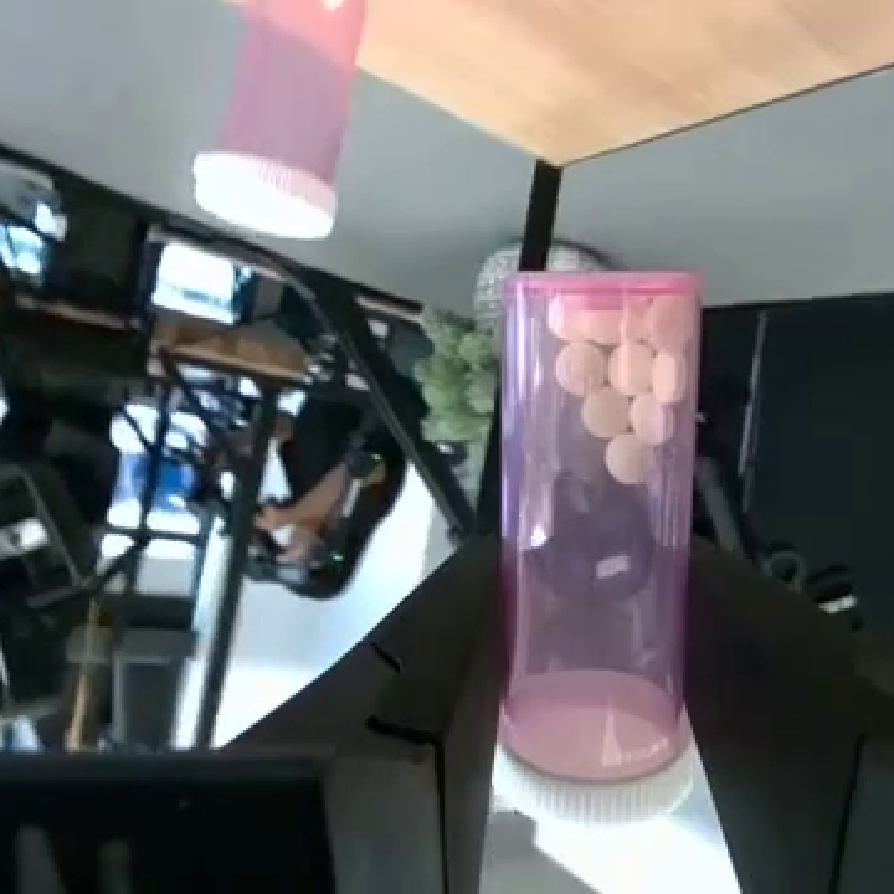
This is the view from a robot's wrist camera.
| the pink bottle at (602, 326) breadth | 21 millimetres |
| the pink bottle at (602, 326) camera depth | 85 millimetres |
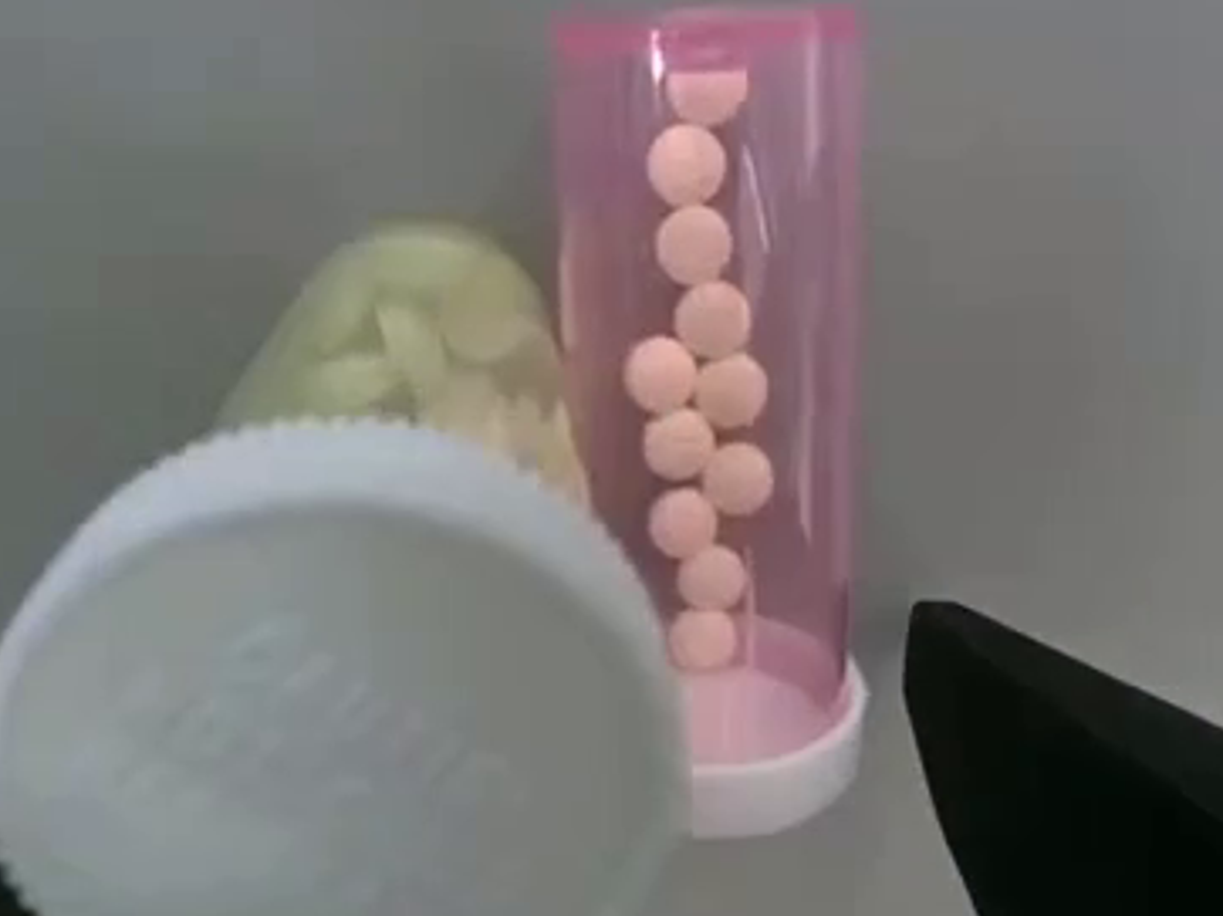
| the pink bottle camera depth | 88 millimetres |
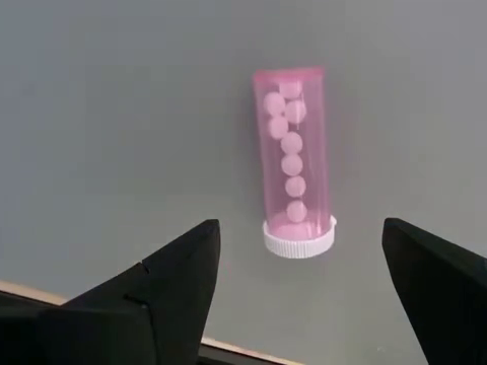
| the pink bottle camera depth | 122 millimetres |
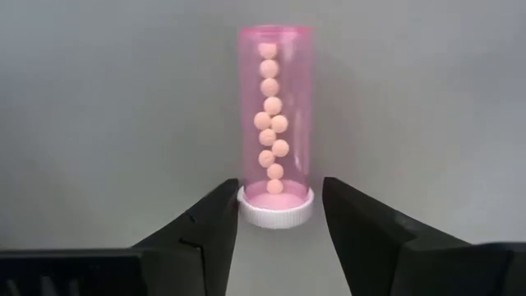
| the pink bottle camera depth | 91 millimetres |
